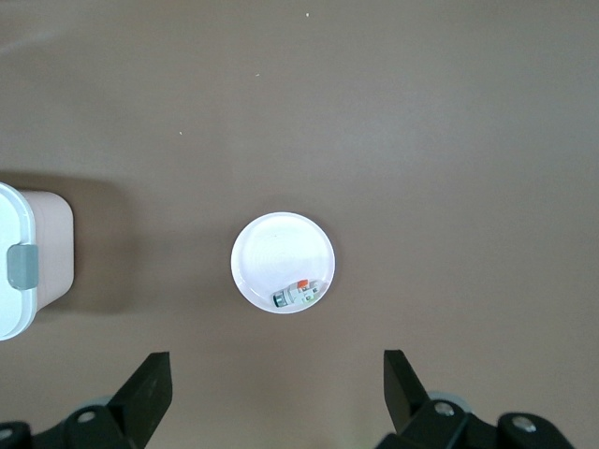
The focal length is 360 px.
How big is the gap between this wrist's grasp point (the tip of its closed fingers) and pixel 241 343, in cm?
55.4

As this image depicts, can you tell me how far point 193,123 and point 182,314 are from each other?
350 mm

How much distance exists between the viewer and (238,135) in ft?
2.077

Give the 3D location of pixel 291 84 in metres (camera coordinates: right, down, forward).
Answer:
(-0.018, -0.243, 0.619)

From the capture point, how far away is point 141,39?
61.5 cm

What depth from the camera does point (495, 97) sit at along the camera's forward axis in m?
0.614

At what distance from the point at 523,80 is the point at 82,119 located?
76.6cm

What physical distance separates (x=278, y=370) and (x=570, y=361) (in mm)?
548

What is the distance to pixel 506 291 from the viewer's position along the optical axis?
658 mm

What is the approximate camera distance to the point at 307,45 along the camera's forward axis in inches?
24.02

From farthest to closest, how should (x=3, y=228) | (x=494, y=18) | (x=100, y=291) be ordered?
(x=100, y=291)
(x=494, y=18)
(x=3, y=228)

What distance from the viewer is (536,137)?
2.035 feet

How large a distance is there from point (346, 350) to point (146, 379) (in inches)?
23.56

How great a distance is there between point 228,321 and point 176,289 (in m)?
0.114

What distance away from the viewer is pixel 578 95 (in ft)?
2.000

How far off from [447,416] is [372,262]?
0.563m

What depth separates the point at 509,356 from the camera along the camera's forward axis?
0.674 meters

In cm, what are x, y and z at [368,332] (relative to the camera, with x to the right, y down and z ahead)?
(12.4, 19.9, 67.5)

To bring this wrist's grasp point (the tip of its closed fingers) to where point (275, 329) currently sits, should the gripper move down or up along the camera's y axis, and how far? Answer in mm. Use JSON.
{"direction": "down", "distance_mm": 135}

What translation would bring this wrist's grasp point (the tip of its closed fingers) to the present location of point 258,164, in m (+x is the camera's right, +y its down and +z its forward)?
(-0.065, -0.169, 0.475)

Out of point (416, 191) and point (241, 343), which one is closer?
point (416, 191)

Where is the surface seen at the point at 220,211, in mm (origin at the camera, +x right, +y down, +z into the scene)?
(-146, -25, 651)

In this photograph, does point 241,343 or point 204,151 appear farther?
point 241,343

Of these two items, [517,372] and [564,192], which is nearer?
[564,192]

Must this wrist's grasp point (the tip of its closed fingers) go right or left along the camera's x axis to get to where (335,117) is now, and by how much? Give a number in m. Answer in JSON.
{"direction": "right", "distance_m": 0.069}

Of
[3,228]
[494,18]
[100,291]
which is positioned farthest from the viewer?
[100,291]

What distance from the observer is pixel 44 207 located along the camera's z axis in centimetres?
56.4
